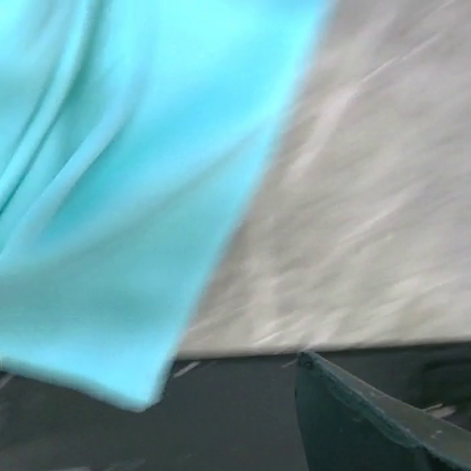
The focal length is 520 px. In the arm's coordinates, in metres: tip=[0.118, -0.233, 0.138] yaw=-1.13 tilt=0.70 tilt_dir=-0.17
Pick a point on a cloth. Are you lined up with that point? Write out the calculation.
Cloth: at (17, 164)
Where the gripper would land if lowered vertically: (49, 266)
Offset right in the picture ≈ -0.013 m
Offset up in the picture ≈ 0.048 m
Picture right, in the arm's axes = (cos(yaw), sin(yaw)) = (cos(-1.13), sin(-1.13)) = (0.427, -0.904)
Picture up, in the arm's axes = (-sin(yaw), cos(yaw)) = (0.904, 0.427)
Move = offset right × picture right + offset up × picture up = -0.013 × (0.427, -0.904) + 0.048 × (0.904, 0.427) = (0.038, 0.032) m
Target = tip + move = (0.118, -0.233) + (0.038, 0.032) = (0.156, -0.201) m
Distance to move = √(0.038² + 0.032²) = 0.050 m
Lined up (within 0.02 m)? 0.050 ≥ 0.02, so no
